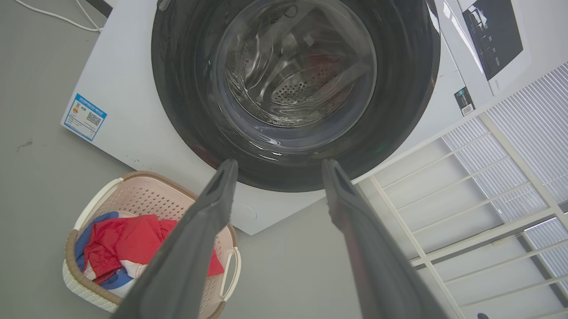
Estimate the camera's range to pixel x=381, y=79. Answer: 39.5 centimeters
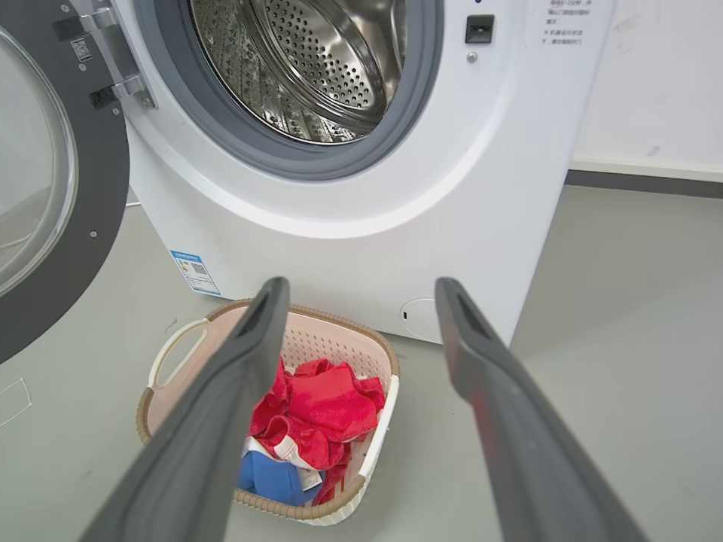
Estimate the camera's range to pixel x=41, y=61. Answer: 36.7 centimeters
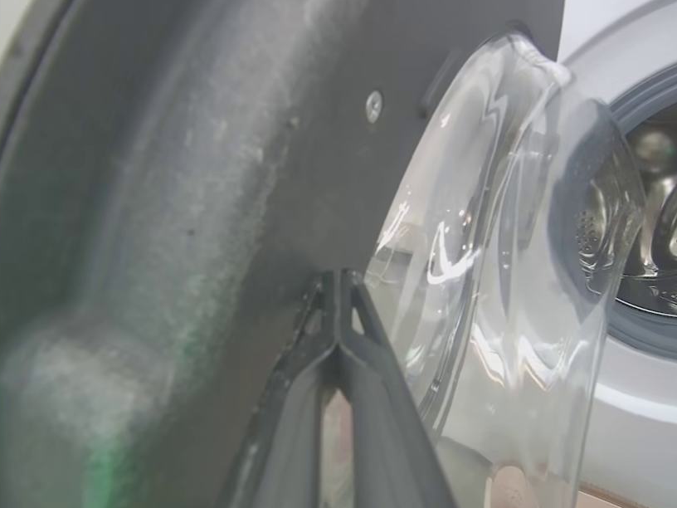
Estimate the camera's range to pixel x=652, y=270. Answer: 47.7 centimeters
